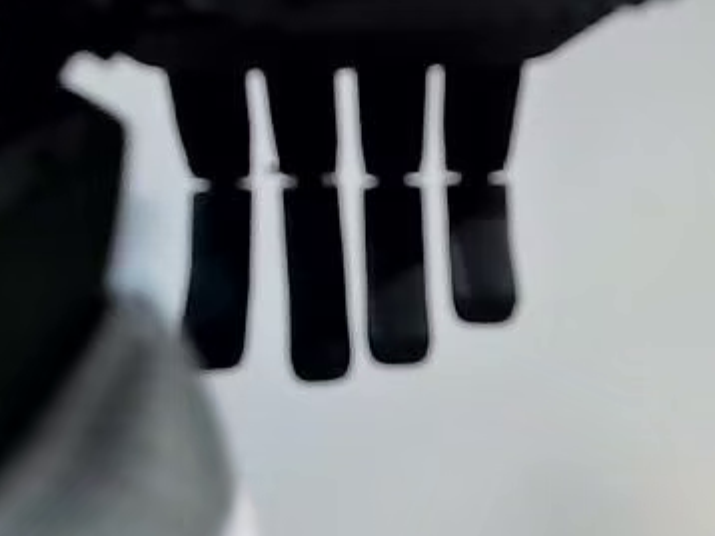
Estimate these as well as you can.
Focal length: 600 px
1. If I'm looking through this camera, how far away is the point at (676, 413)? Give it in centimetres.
46.3 centimetres.
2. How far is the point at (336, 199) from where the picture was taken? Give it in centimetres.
12.3 centimetres.
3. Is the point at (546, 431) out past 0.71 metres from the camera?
No.
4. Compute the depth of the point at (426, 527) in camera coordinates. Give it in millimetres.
454 millimetres.
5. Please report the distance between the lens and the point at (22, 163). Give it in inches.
2.5 inches.
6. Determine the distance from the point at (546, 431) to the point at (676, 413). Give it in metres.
0.099 metres.
